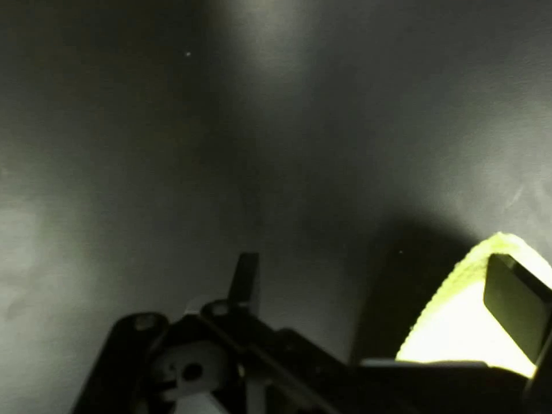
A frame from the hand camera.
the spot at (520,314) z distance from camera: 13 cm
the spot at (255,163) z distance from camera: 19 cm
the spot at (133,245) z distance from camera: 19 cm
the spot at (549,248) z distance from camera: 19 cm
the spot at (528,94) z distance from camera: 18 cm
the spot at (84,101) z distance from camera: 18 cm
